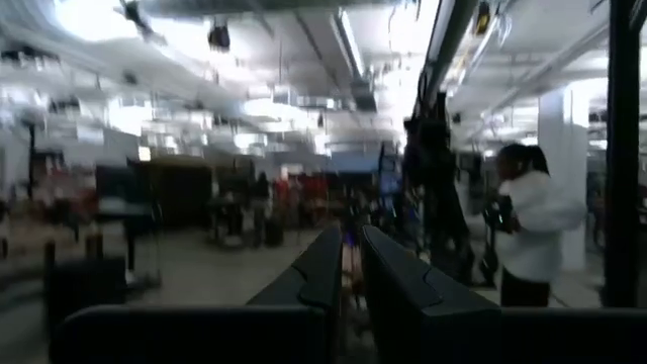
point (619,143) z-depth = 2.0 feet
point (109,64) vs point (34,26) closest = point (34,26)
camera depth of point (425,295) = 0.2 feet
